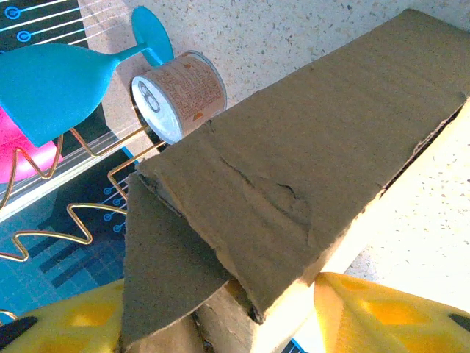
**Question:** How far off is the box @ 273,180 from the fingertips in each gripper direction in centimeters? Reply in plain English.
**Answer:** In the tool frame, the box @ 273,180 is offset from the fingertips by 0.9 cm to the right, 3.6 cm up and 0.5 cm forward.

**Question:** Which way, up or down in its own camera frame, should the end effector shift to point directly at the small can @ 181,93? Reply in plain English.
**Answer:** To line up on the small can @ 181,93, the camera view shows the gripper should go up.

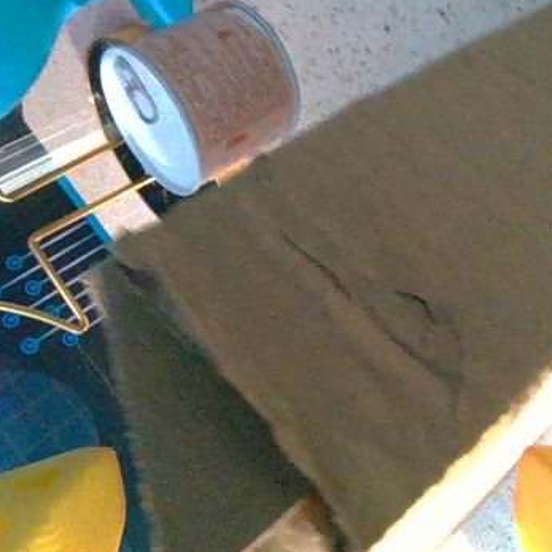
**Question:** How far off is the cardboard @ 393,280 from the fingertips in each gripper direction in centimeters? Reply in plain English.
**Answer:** In the tool frame, the cardboard @ 393,280 is offset from the fingertips by 1.1 cm to the right, 2.7 cm up and 1.2 cm forward.

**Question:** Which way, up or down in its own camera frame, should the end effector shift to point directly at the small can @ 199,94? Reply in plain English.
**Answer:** To line up on the small can @ 199,94, the camera view shows the gripper should go up.

